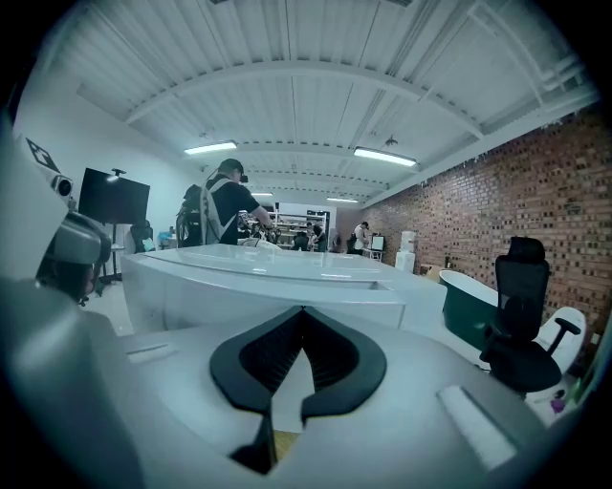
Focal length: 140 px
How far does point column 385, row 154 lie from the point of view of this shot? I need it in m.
2.013 meters

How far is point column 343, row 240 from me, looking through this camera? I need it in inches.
191.4 inches

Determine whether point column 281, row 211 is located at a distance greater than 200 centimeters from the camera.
yes

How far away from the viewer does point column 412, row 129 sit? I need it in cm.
169.1 centimeters

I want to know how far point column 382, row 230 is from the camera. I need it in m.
4.317 meters

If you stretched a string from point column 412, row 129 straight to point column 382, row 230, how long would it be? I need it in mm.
3104 millimeters

